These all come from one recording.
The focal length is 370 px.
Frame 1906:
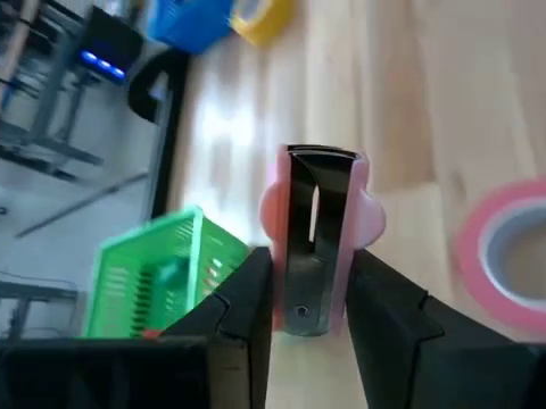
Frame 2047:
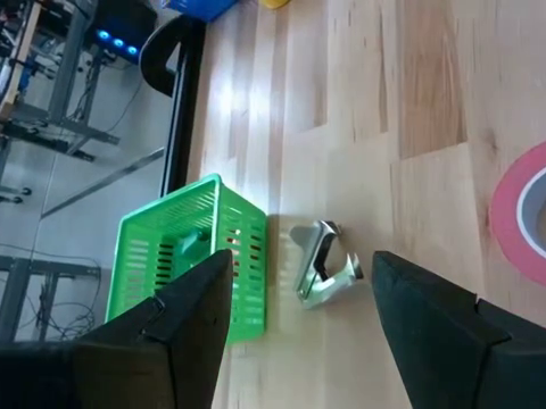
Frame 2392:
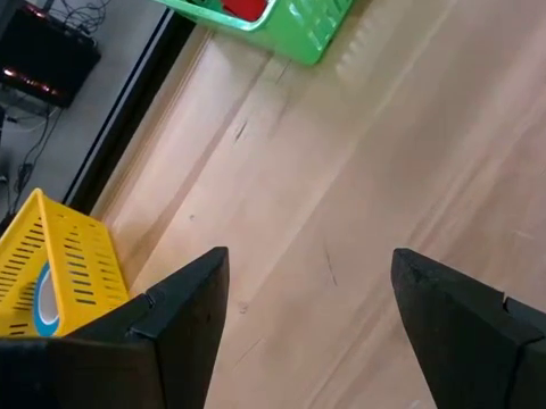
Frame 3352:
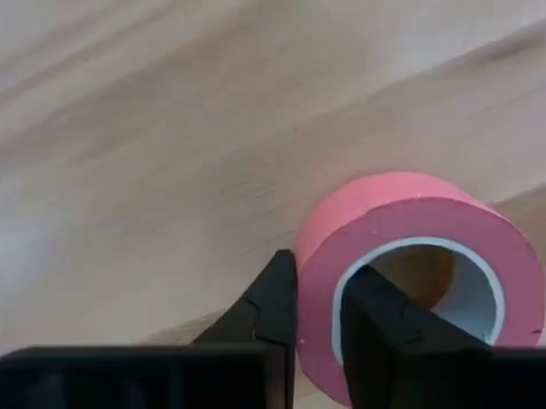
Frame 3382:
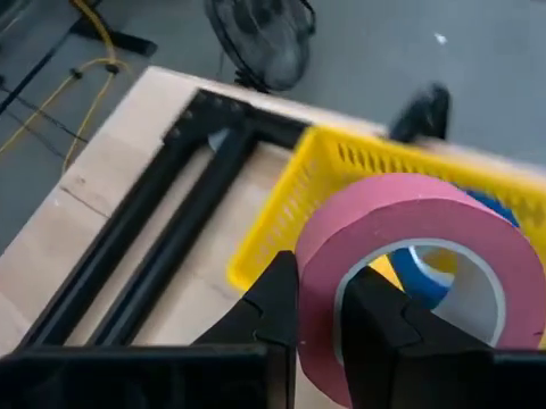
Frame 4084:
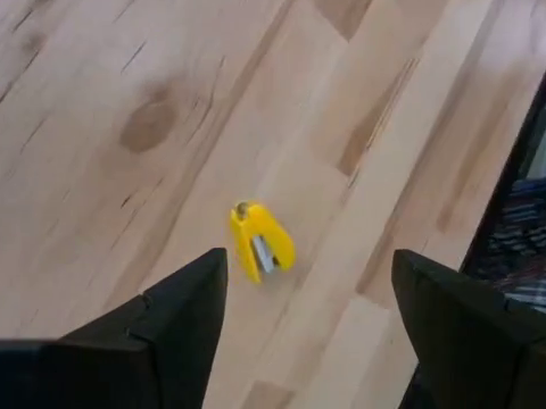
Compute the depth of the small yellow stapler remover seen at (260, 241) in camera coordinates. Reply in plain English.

The distance from the camera to the small yellow stapler remover seen at (260, 241) is 174 mm.

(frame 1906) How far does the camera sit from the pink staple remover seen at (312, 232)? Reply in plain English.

The camera depth at the pink staple remover seen at (312, 232) is 93 mm.

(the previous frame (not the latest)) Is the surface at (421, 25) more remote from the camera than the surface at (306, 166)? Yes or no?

yes

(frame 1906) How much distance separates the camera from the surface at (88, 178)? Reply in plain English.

Relative to the camera, the surface at (88, 178) sits at a depth of 3311 mm.

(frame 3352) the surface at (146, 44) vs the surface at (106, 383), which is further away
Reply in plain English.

Of the surface at (146, 44) and the surface at (106, 383), the one farther from the camera is the surface at (146, 44).

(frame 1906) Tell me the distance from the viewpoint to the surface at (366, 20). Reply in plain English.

The surface at (366, 20) lies at roughly 275 mm from the camera.

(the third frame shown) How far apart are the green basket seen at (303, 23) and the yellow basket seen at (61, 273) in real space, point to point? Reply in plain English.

Measured point to point, the green basket seen at (303, 23) and the yellow basket seen at (61, 273) are 196 mm apart.

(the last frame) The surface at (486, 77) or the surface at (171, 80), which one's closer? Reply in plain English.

Checking the surface at (171, 80) against the surface at (486, 77), the one with less depth is the surface at (171, 80).

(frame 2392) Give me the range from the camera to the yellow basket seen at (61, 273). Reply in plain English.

In camera coordinates, the yellow basket seen at (61, 273) has a depth of 221 mm.

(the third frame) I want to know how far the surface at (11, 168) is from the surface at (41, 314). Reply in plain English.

Straight-line distance, the surface at (11, 168) to the surface at (41, 314): 3228 mm.

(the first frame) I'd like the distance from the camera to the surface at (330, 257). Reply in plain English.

The distance between the camera and the surface at (330, 257) comes out to 95 mm.

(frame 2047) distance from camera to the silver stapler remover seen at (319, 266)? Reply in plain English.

Along the camera's viewing axis, the silver stapler remover seen at (319, 266) is 217 mm out.

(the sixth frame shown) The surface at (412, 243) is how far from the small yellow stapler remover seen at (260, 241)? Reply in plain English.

Measured point to point, the small yellow stapler remover seen at (260, 241) and the surface at (412, 243) are 129 mm apart.

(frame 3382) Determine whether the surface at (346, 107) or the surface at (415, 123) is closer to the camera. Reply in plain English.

The surface at (346, 107) and the surface at (415, 123) differ in depth, and the closer of them is the surface at (415, 123).

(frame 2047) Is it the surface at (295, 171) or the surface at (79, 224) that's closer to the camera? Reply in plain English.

When the surface at (295, 171) and the surface at (79, 224) are compared by distance to the camera, the closer is the surface at (295, 171).

